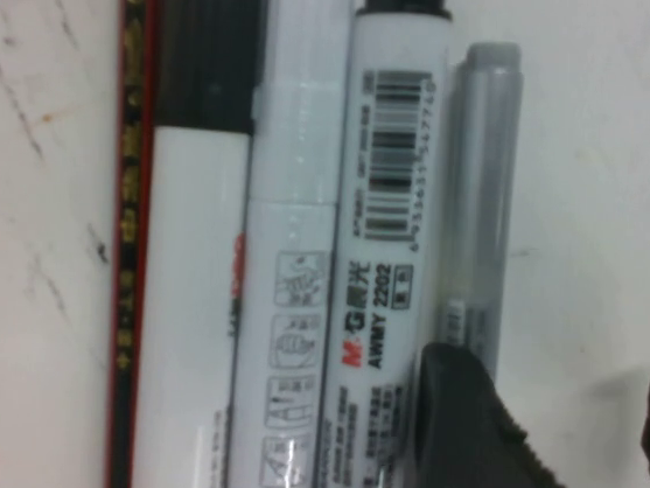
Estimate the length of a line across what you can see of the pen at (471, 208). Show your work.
Real size: about 1.1 cm
Edges: (443, 206), (510, 212)
Apparent size = sqrt((510 - 443)^2 + (212 - 206)^2) = 67 px
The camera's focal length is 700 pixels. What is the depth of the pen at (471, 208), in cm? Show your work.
Depth = focal length * real size / apparent size = 700 * 1.1 / 67 = 11.5 cm
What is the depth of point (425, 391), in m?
0.105
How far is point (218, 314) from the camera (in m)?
0.111
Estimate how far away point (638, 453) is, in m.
0.109
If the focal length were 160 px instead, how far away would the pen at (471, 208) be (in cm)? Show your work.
Depth = focal length * real size / apparent size = 160 * 1.1 / 67 = 2.6 cm
